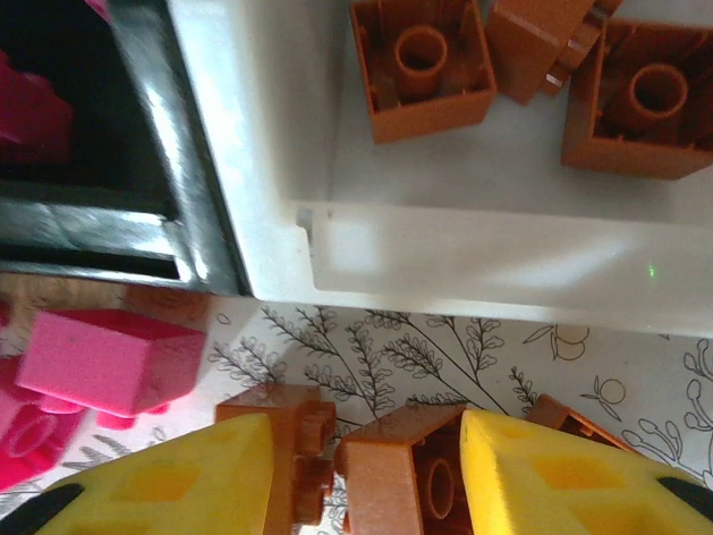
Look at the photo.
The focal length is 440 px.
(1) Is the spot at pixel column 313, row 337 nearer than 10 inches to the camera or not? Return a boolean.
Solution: True
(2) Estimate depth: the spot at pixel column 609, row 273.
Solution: 3.3 inches
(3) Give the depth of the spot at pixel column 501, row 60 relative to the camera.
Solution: 4.5 inches
